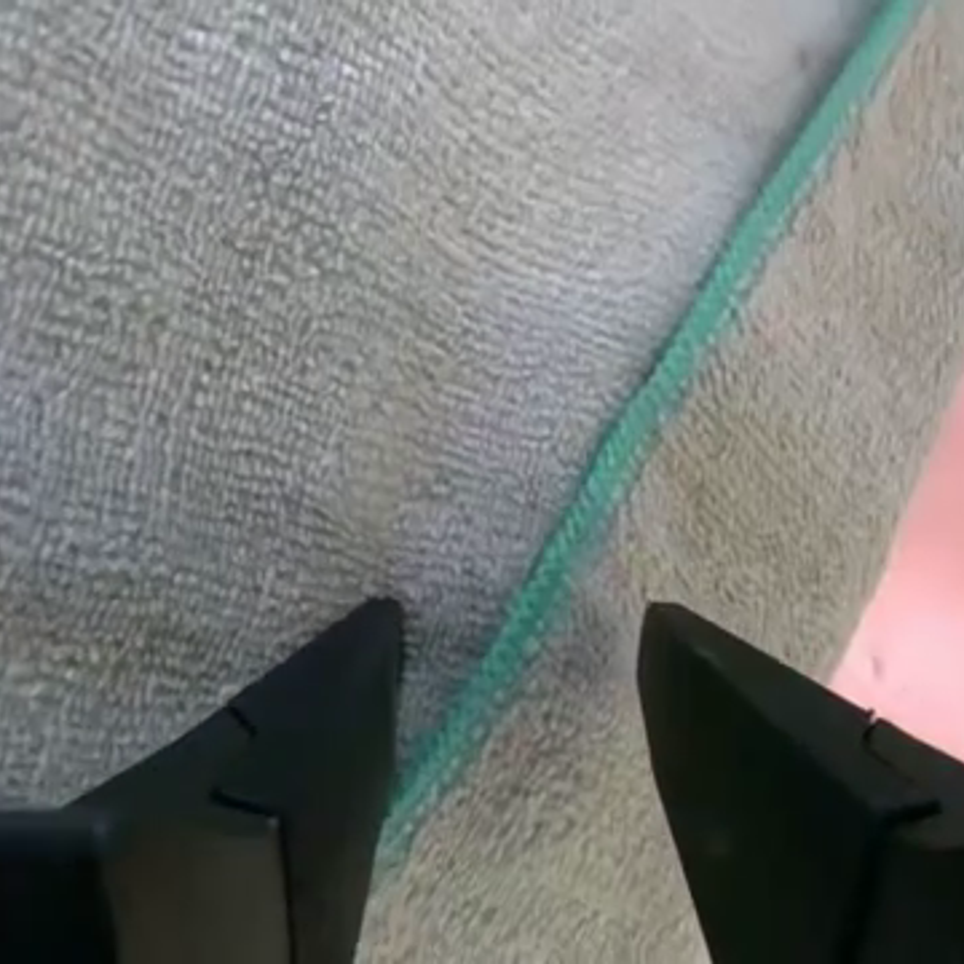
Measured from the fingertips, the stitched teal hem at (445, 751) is 20 millimeters away.
